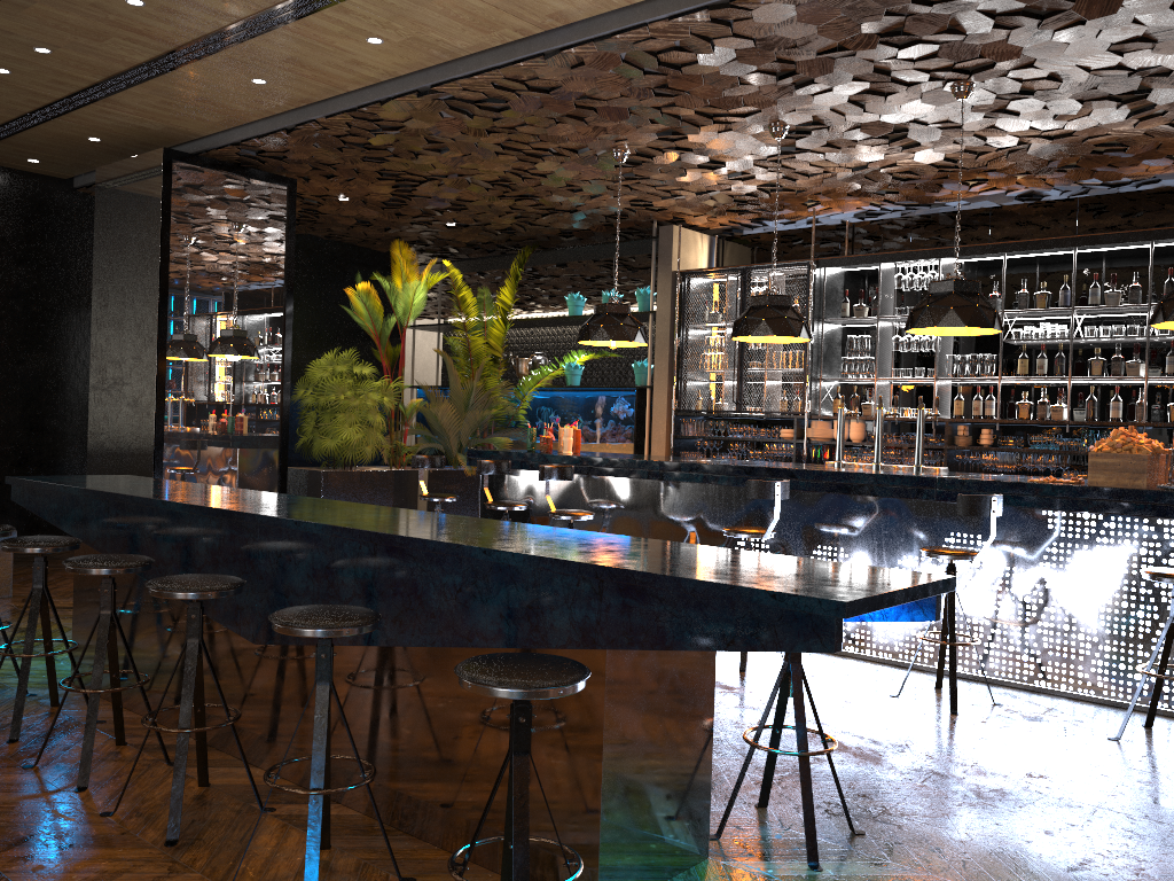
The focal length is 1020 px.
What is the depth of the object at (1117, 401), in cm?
828.7
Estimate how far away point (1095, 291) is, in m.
8.360
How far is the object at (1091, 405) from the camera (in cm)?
837.9
